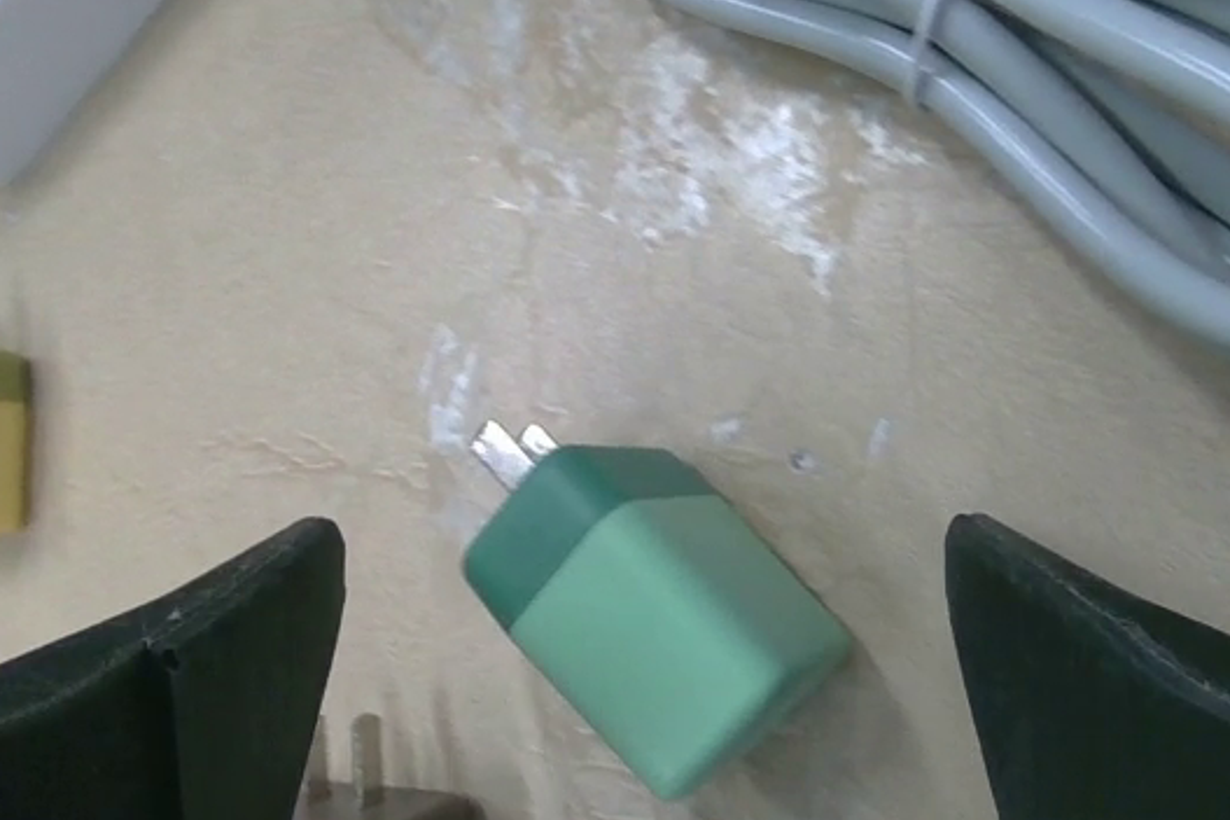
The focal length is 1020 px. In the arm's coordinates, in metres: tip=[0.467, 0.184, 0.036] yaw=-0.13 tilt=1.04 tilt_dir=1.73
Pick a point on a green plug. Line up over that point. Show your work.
Green plug: pixel (657, 615)
Going straight down, the gripper lands at: (645, 536)
Error right in the image ≈ 0.010 m
Error up in the image ≈ -0.010 m
Image right, in the arm's axes = (cos(yaw), sin(yaw)) = (cos(-0.13), sin(-0.13)) = (0.992, -0.130)
Image up, in the arm's axes = (-sin(yaw), cos(yaw)) = (0.130, 0.992)
Move = error right · image right + error up · image up = 0.010 · (0.992, -0.130) + (-0.010) · (0.130, 0.992) = (0.009, -0.011) m
Goal = tip + move = (0.467, 0.184) + (0.009, -0.011) = (0.476, 0.173) m
Distance to move = √(0.009² + (-0.011)²) = 0.014 m
Lined up before the move (within 0.02 m)? 0.014 < 0.02, so yes
